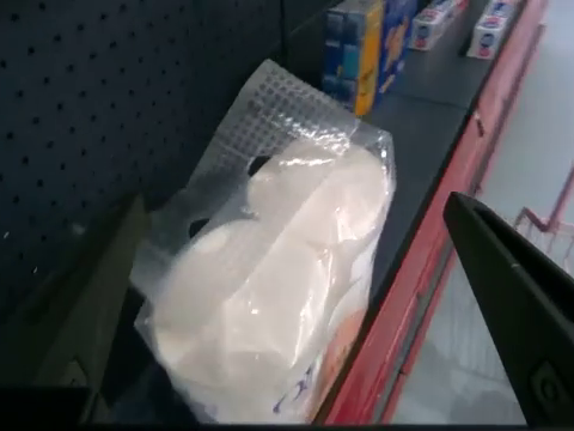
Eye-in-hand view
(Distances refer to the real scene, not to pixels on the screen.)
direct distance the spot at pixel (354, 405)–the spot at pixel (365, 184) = 7.1 inches.
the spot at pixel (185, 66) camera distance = 17.6 inches.
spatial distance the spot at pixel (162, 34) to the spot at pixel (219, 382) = 14.8 inches.
